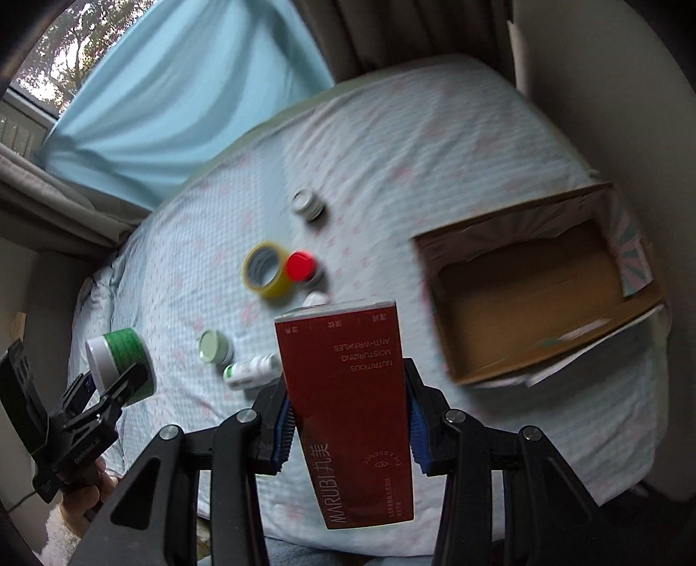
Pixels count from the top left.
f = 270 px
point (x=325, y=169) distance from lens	48 centimetres.
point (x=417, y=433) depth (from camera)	8 centimetres.
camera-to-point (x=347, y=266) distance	41 centimetres.
